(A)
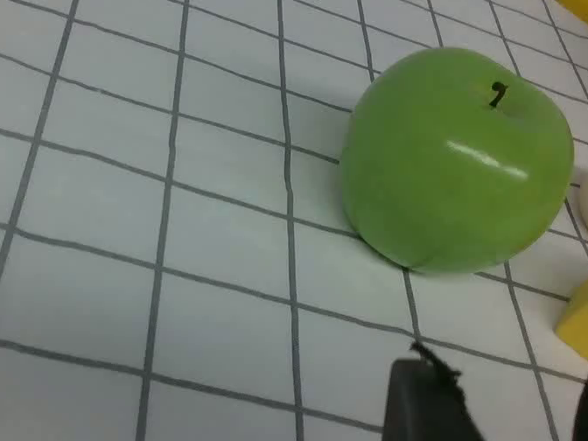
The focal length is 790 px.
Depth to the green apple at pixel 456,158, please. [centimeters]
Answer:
Around 26.1 cm
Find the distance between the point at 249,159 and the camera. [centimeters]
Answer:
Around 30.2 cm
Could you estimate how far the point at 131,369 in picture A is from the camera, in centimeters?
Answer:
Around 21.7 cm
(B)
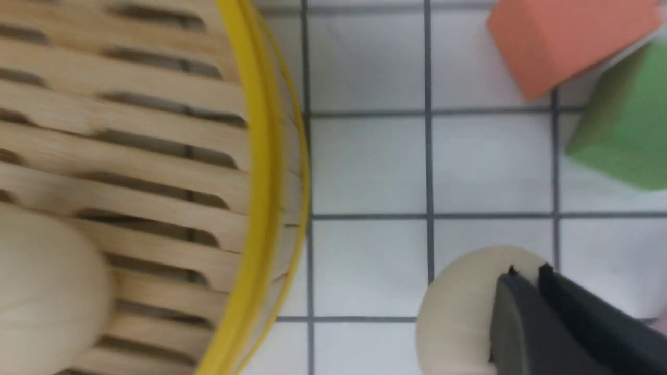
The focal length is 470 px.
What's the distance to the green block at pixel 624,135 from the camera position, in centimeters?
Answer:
Around 14.2 cm
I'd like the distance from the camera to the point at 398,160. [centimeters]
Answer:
Around 18.2 cm
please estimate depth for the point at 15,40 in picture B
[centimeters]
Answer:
Around 16.7 cm
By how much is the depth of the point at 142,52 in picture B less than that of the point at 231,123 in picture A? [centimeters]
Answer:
14.8 cm
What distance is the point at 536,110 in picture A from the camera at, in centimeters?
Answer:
Around 28.0 cm
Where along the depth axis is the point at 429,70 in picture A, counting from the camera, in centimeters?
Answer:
Around 27.4 cm
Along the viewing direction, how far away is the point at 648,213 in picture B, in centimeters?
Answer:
Around 17.0 cm
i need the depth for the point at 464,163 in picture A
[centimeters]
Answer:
Around 26.1 cm
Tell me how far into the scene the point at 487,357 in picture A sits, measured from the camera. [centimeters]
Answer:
Around 28.8 cm
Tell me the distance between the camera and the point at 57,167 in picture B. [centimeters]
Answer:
Around 16.6 cm
